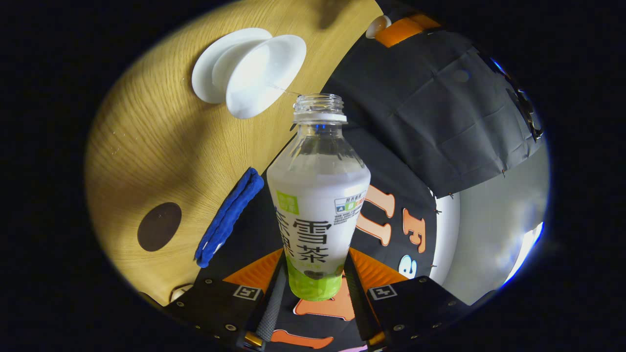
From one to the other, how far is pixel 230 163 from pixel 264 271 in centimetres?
22.5

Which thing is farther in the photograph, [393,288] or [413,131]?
[413,131]

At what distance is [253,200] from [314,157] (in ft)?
1.612

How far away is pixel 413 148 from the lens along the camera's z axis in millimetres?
819

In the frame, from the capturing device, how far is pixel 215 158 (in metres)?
0.189

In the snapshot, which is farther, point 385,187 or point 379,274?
point 385,187

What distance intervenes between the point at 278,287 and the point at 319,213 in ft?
0.223

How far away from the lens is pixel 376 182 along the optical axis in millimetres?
745

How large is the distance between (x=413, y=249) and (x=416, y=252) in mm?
45

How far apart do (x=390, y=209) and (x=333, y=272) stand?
2.364 feet

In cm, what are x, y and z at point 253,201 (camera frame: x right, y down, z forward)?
(-20.8, 8.3, 50.3)

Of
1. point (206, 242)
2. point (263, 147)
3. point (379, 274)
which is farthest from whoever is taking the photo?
point (263, 147)

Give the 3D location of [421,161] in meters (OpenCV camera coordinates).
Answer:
(0.728, -0.148, 0.877)

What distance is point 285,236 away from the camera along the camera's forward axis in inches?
3.39

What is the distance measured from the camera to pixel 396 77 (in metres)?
0.618

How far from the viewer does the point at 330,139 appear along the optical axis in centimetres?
7.4

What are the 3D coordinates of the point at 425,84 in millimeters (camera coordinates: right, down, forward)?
(661, -646, 575)

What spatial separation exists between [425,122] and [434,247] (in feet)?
3.295

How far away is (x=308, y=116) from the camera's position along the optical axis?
70mm

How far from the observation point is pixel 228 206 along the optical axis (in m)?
0.308

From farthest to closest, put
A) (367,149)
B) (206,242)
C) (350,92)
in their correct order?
(367,149)
(350,92)
(206,242)

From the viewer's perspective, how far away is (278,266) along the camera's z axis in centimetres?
9.7
